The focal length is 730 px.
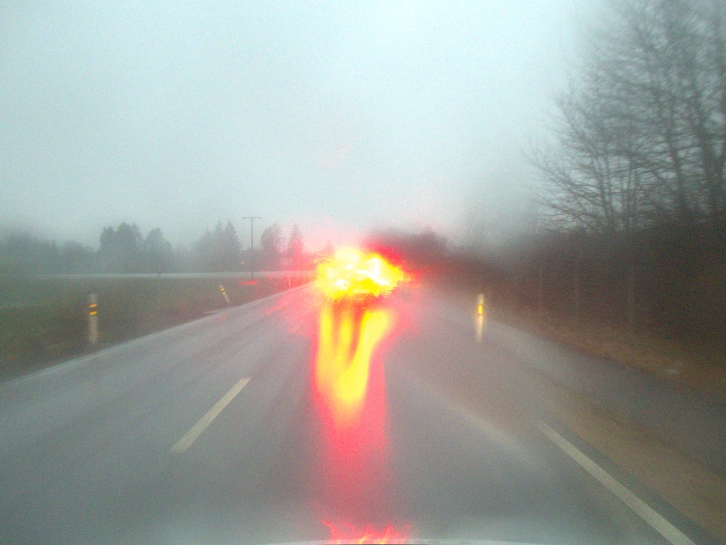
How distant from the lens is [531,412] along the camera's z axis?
26.2 ft

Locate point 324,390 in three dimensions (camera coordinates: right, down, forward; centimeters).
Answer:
(-50, 145, 946)

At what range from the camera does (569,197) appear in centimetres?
2941

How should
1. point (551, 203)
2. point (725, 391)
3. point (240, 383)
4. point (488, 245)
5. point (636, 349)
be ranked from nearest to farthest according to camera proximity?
point (240, 383) → point (725, 391) → point (636, 349) → point (551, 203) → point (488, 245)

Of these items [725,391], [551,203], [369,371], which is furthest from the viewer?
[551,203]

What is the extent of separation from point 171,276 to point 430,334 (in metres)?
19.7

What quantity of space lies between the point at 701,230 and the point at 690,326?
2.34 meters

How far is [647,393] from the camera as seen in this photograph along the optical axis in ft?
35.0

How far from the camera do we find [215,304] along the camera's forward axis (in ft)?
113

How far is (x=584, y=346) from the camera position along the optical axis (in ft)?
57.5

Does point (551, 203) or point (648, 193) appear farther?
point (551, 203)

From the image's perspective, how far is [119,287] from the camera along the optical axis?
2822cm

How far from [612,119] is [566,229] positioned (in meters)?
16.3

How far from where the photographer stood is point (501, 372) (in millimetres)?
11847

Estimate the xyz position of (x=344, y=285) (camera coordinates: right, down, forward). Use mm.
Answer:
(-583, 397, 22527)

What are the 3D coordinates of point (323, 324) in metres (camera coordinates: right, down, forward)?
(-1.20, 1.51, 22.50)

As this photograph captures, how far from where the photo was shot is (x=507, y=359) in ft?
47.0

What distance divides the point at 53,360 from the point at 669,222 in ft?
47.5

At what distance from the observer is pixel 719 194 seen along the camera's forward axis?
14868mm

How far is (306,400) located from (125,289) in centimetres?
2154

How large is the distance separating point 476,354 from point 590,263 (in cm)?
1337

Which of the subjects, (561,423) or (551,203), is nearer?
(561,423)

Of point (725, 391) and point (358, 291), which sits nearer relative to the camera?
point (725, 391)
